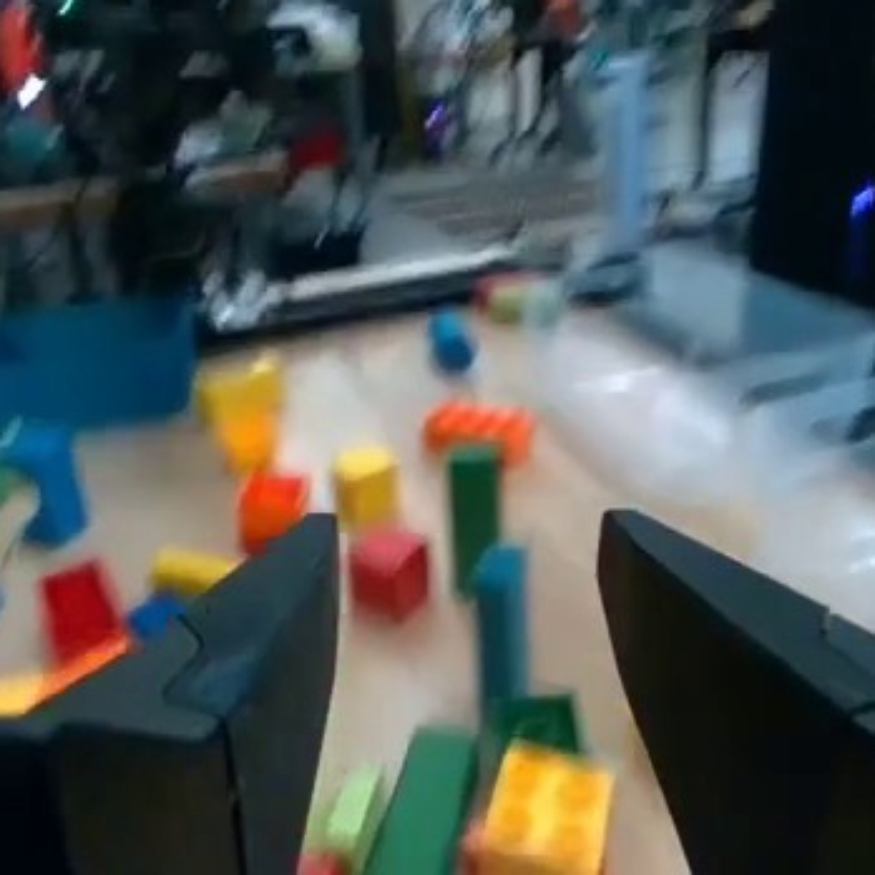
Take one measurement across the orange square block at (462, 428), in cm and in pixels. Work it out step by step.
Actual size ≈ 7.0 cm
Opposite edges: (423, 423), (530, 439)
Size in the image = √((530 - 423)² + (439 - 423)²) = 108 px
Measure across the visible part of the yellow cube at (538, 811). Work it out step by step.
Actual size ≈ 3.2 cm
Opposite edges: (491, 806), (606, 820)
Size in the image = √((606 - 491)² + (820 - 806)²) = 116 px
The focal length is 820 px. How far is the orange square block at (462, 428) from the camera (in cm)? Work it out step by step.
Distance = focal length × actual size / size in the image = 820 × 7.0 / 108 = 53.1 cm
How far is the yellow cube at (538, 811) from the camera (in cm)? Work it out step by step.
Distance = focal length × actual size / size in the image = 820 × 3.2 / 116 = 22.6 cm
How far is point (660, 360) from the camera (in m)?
0.631
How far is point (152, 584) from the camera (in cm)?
40.3
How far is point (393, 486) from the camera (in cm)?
46.6
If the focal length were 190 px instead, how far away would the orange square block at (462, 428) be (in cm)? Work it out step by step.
Distance = focal length × actual size / size in the image = 190 × 7.0 / 108 = 12.3 cm
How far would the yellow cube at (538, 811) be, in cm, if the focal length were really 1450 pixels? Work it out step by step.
Distance = focal length × actual size / size in the image = 1450 × 3.2 / 116 = 40.0 cm
